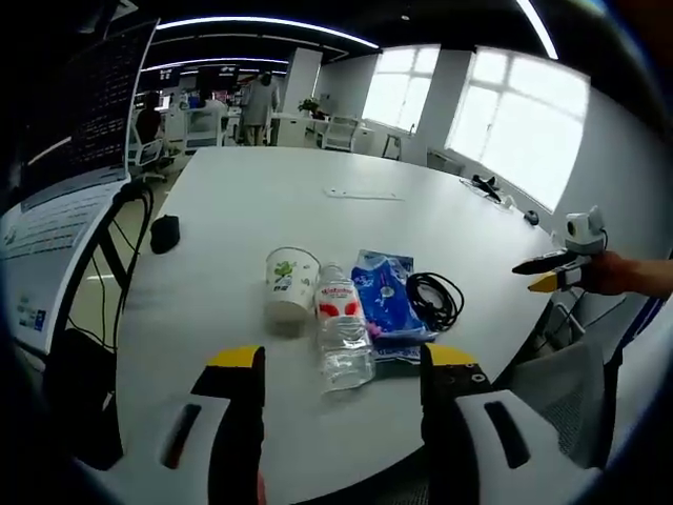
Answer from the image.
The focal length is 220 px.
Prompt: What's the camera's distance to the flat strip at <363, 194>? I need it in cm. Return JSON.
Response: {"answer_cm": 67.4}

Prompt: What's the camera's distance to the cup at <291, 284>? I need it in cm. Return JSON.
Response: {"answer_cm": 24.2}

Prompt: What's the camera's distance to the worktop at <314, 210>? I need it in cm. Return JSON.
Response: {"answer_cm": 51.5}

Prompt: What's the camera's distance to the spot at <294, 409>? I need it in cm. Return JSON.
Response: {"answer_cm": 17.9}

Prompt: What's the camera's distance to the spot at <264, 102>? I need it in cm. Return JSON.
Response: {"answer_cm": 212.0}

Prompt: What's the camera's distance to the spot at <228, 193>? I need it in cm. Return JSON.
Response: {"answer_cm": 49.9}

